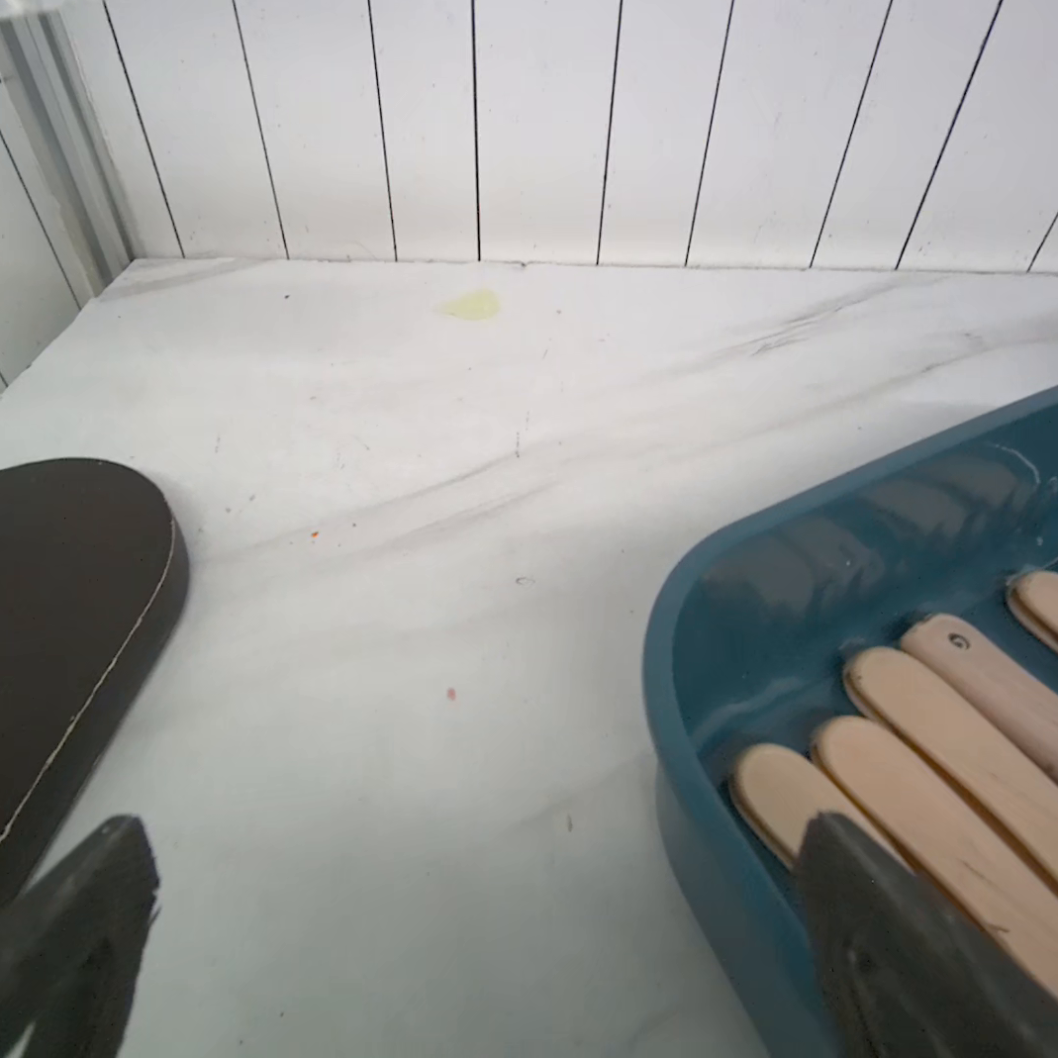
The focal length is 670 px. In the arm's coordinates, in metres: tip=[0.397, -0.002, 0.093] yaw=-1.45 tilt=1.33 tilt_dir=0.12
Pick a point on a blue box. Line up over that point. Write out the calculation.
Blue box: at (770, 579)
Going straight down, the gripper lands at: (469, 1005)
Offset right in the image ≈ 0.075 m
Offset up in the image ≈ 0.068 m
Image right, in the arm's axes = (cos(yaw), sin(yaw)) = (cos(-1.45), sin(-1.45)) = (0.121, -0.993)
Image up, in the arm's axes = (-sin(yaw), cos(yaw)) = (0.993, 0.121)
Move = offset right × image right + offset up × image up = 0.075 × (0.121, -0.993) + 0.068 × (0.993, 0.121) = (0.077, -0.066) m
Target = tip + move = (0.397, -0.002) + (0.077, -0.066) = (0.474, -0.068) m
Distance to move = √(0.077² + (-0.066)²) = 0.101 m
Lined up to begin with (within 0.02 m)? 0.101 ≥ 0.02, so no
